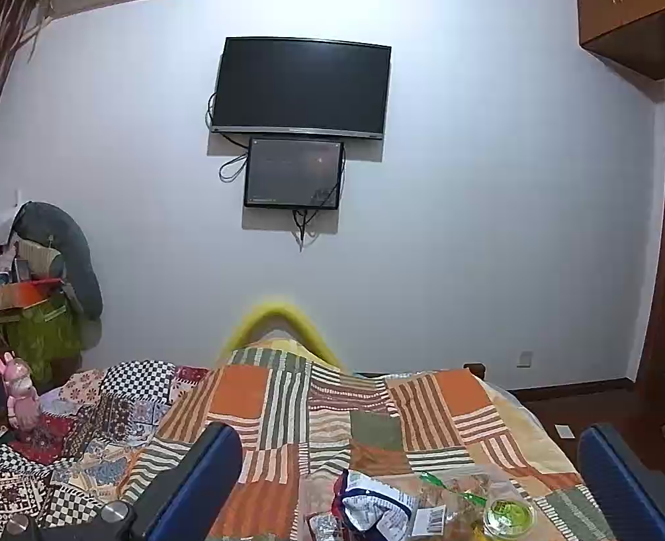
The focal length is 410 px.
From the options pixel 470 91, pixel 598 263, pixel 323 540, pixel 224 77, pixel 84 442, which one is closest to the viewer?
pixel 323 540

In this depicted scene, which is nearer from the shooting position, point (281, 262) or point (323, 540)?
point (323, 540)

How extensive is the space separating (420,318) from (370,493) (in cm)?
155.2

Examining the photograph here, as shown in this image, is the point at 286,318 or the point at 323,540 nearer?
the point at 323,540

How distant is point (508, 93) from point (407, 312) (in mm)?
1191

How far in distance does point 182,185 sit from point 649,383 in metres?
2.745

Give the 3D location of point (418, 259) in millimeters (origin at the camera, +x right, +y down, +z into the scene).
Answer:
(388, -53, 1818)

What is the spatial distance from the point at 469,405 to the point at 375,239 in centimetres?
105.1

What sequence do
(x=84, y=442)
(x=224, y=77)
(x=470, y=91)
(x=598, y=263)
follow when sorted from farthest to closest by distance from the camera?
(x=598, y=263)
(x=470, y=91)
(x=224, y=77)
(x=84, y=442)

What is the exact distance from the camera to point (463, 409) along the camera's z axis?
835 mm

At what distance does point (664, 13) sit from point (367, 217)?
5.564 ft

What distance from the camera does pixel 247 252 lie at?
68.79 inches

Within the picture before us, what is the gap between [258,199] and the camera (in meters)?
1.647

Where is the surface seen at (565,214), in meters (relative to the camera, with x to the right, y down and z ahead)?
(1.185, -0.318, 1.845)

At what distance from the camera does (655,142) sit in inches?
71.80

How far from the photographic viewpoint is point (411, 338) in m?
1.874

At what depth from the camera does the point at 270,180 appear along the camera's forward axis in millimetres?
1639

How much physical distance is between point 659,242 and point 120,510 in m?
2.647

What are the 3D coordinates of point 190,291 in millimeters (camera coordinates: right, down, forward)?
(-638, 79, 1746)

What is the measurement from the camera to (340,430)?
0.736m

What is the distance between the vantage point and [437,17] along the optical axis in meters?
1.643

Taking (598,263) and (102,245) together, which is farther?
(598,263)

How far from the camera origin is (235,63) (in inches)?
61.08
